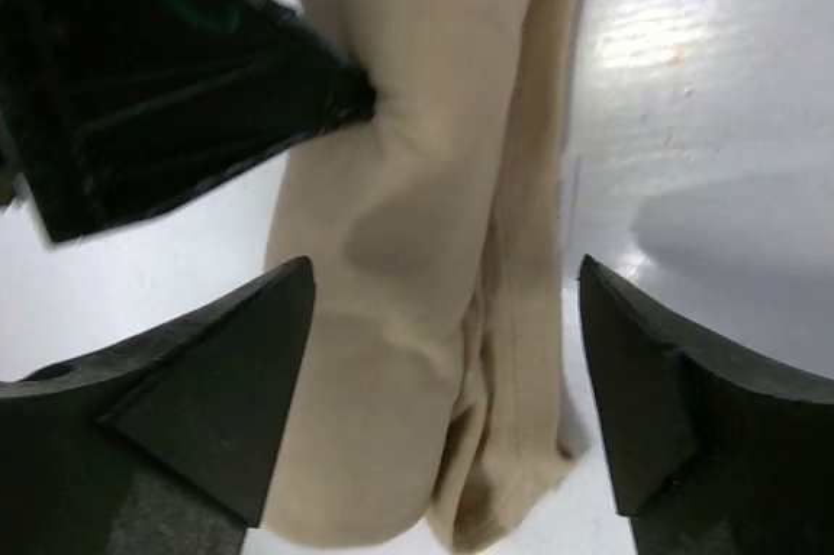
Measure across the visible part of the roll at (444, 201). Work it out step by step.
Physical size ~ 8.7 cm
Edge pixels: (281, 189), (557, 210)
Size in pixels = sqrt((557 - 281)**2 + (210 - 189)**2) = 277 px
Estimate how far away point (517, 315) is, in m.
0.19
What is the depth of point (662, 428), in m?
0.09
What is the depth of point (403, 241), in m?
0.16
